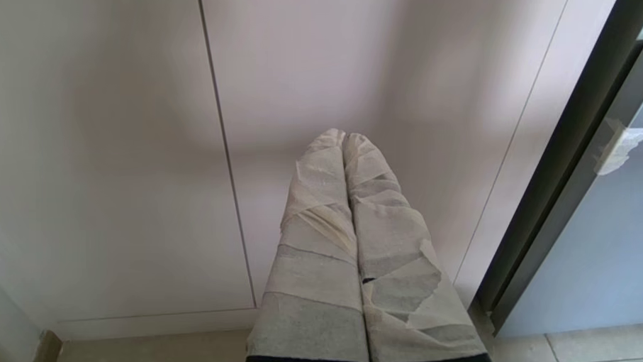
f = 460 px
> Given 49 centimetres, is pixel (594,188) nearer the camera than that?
No.
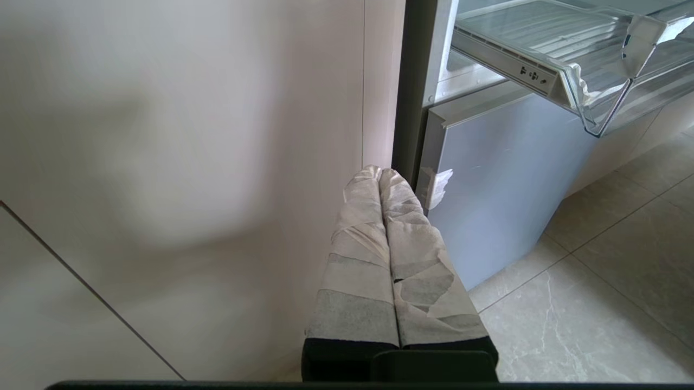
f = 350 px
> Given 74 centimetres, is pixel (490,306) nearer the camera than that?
No.
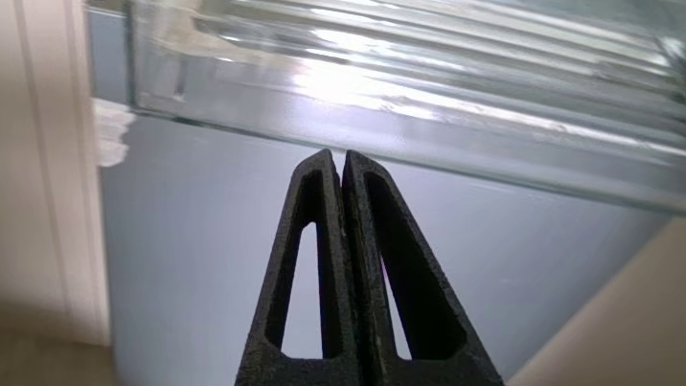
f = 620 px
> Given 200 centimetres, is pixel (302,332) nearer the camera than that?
Yes.
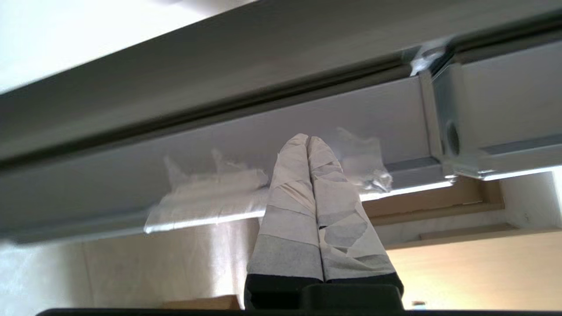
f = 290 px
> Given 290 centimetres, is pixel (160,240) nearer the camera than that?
Yes.
